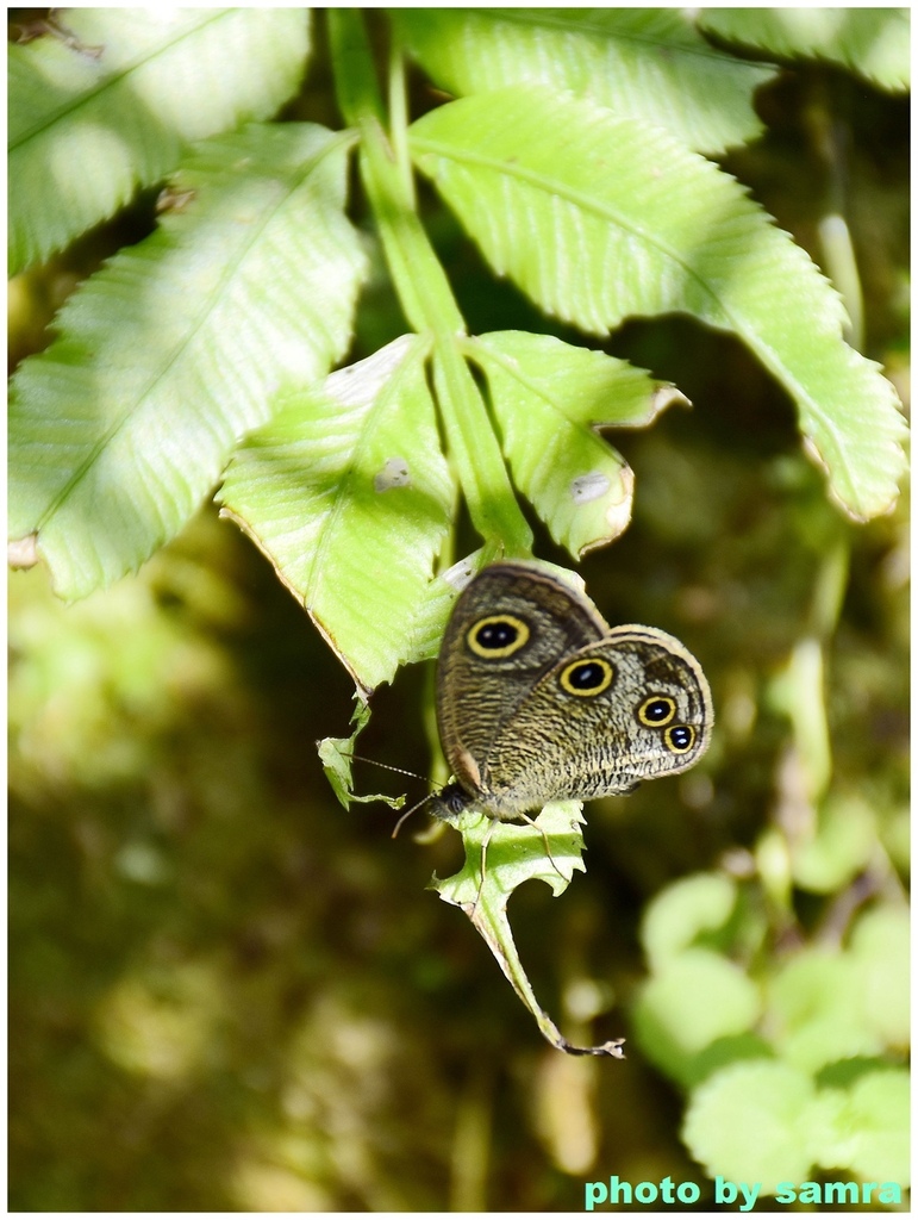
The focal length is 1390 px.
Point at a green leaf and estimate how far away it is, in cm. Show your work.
Position in the image: (660, 257)
Edge pixels: (441, 107), (905, 434)
Size in the image = √((905 - 441)² + (434 - 107)²) = 568 px
True size ≈ 5.1 cm
Distance from the camera = focal length · true size / size in the image = 1390 · 5.1 / 568 = 12.5 cm
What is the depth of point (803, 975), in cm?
18.2
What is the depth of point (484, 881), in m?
0.11
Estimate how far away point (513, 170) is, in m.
0.13
